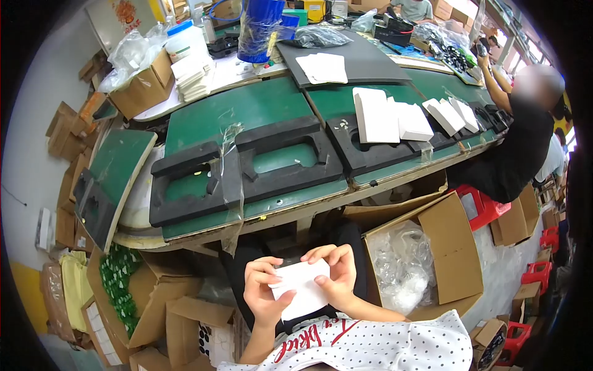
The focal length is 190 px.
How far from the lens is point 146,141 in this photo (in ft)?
1.40

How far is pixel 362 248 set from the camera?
0.58m

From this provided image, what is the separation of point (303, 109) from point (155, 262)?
0.87 meters

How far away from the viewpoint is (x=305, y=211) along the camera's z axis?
47.0 centimetres

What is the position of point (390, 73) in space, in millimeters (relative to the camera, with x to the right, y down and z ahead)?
(319, -386, 460)

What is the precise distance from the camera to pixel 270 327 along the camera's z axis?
0.787 ft

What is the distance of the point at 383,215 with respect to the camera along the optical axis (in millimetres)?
658

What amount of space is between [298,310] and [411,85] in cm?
72.5

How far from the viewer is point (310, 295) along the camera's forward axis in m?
0.26

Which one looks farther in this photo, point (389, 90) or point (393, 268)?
point (393, 268)

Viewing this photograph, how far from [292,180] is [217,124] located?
26.5 cm

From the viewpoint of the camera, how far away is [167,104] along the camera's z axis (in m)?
0.49

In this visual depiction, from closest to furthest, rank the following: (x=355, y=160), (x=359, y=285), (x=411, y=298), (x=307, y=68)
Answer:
(x=355, y=160), (x=307, y=68), (x=359, y=285), (x=411, y=298)

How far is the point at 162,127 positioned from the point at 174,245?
0.41 m

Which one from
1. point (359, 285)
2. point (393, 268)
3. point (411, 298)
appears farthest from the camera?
point (393, 268)

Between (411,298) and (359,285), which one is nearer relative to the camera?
(359,285)

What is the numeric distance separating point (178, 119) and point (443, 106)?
2.554 feet

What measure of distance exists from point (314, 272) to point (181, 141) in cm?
43.6

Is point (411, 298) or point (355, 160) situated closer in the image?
point (355, 160)

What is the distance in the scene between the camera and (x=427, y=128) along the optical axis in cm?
33.1

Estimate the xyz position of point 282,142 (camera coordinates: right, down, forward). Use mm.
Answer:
(-19, -100, 368)

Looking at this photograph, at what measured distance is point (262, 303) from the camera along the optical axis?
223 millimetres

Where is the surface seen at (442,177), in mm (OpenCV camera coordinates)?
(979, -103, 937)
